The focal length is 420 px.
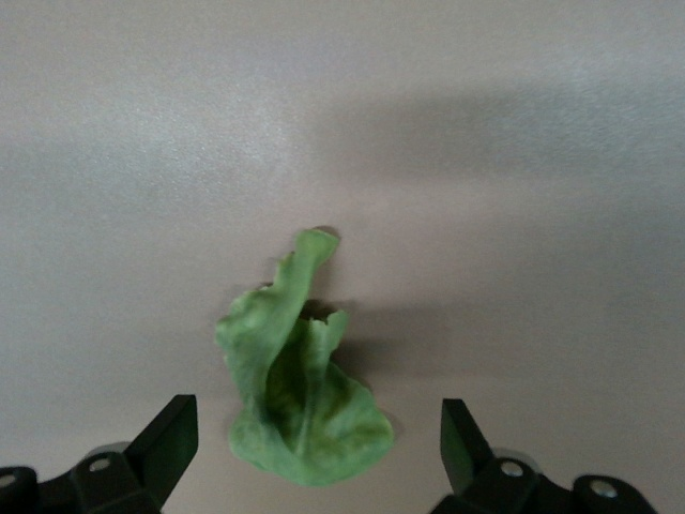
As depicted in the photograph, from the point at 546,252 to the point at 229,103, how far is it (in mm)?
144

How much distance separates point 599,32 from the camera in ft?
0.50

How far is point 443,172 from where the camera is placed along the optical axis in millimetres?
168

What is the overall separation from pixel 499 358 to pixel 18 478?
0.17 metres

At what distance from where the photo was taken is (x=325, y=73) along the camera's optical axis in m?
0.16

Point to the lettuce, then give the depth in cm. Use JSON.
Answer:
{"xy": [300, 384], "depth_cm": 17.0}

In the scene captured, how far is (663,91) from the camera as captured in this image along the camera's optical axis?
15.6 cm

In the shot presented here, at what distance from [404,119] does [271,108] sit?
0.05 meters

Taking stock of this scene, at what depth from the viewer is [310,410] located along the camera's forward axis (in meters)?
0.17

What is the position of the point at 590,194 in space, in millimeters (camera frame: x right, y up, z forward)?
(100, 27, 168)

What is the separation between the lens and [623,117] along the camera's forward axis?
159 millimetres

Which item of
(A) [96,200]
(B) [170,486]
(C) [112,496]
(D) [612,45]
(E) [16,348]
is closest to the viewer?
(C) [112,496]

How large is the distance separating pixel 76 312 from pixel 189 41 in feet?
0.43

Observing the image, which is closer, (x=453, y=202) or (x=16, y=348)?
(x=453, y=202)

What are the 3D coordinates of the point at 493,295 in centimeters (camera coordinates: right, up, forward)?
(6.5, -1.5, 18.1)

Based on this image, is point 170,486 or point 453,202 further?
point 453,202

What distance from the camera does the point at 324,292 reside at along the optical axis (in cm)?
18.5

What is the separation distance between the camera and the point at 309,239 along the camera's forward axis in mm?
168
